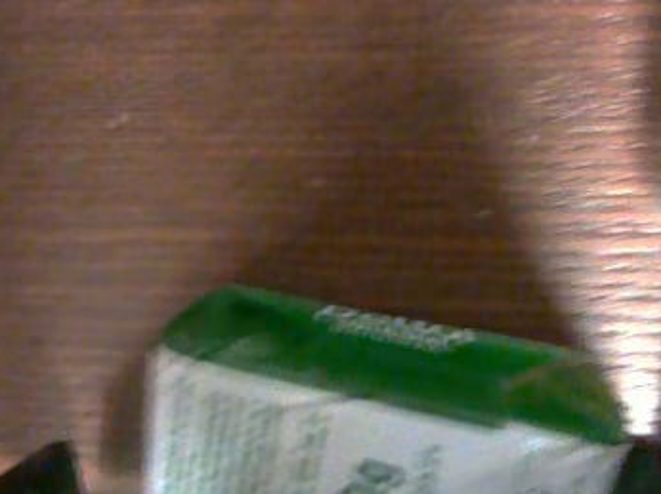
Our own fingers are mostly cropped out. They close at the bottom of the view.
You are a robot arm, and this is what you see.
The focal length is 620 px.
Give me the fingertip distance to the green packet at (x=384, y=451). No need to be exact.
about 3 cm

